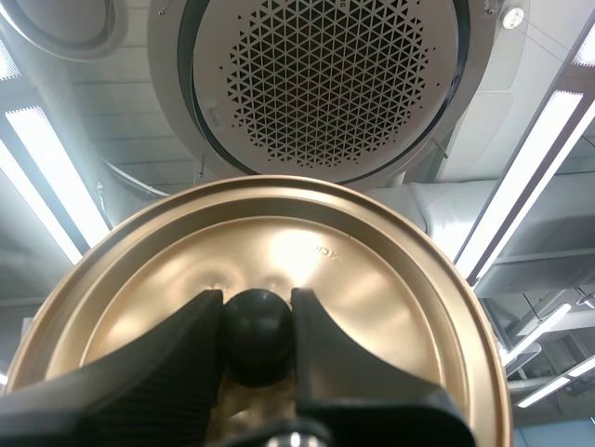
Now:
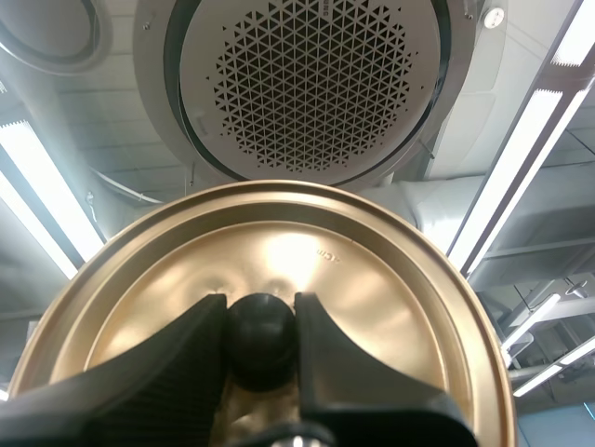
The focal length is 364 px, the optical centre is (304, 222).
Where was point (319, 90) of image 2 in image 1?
[333, 84]
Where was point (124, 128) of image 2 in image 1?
[136, 120]
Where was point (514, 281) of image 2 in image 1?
[523, 289]
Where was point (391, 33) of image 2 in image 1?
[409, 28]
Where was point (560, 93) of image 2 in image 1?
[580, 95]
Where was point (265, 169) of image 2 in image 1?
[275, 164]
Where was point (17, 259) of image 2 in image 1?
[25, 246]
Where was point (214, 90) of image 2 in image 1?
[227, 81]
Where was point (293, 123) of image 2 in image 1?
[305, 117]
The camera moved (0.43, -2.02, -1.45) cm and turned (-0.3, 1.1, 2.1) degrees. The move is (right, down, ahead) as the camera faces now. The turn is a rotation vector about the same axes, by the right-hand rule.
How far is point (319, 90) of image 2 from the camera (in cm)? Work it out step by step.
Same point in image 1: (333, 84)
Lens distortion: small
Corrected for the turn = (333, 84) rotated by (0.3, -1.1, -2.1) degrees = (321, 81)
Shift in y = 81 − 90 = -9 px, too small to triangulate
Estimated depth ≈ 101.0 cm
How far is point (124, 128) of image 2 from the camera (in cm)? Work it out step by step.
Same point in image 1: (136, 120)
Lens distortion: small
Corrected for the turn = (136, 120) rotated by (0.3, -1.1, -2.1) degrees = (123, 123)
Shift in y = 123 − 128 = -5 px, too small to triangulate
Estimated depth ≈ 188.7 cm
